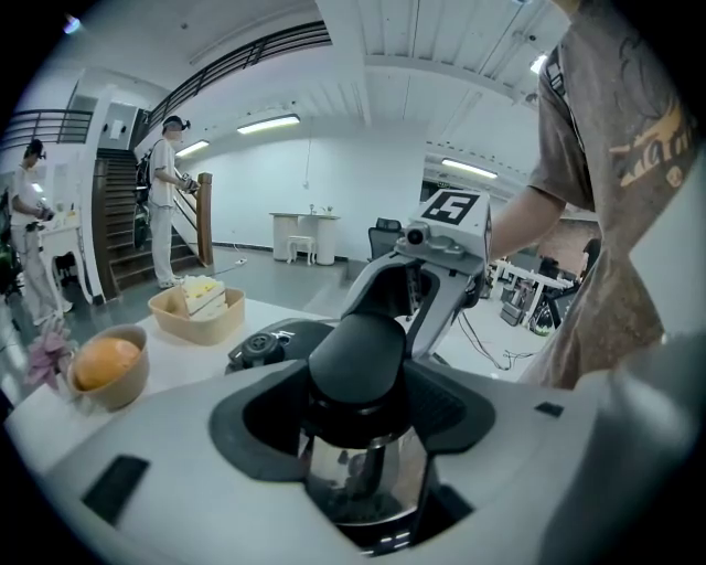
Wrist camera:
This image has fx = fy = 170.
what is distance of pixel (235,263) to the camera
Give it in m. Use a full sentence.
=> The distance from the camera to pixel (235,263) is 2.199 metres.
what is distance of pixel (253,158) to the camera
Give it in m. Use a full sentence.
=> The distance from the camera to pixel (253,158) is 2.544 metres.
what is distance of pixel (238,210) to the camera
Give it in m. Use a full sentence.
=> The distance from the camera to pixel (238,210) is 2.909 metres.
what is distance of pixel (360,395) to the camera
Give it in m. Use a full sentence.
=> The distance from the camera to pixel (360,395) is 0.075 metres.
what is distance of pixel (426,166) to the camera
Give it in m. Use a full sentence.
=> The distance from the camera to pixel (426,166) is 3.289 metres.
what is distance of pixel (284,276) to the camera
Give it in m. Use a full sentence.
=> The distance from the camera to pixel (284,276) is 1.973 metres.
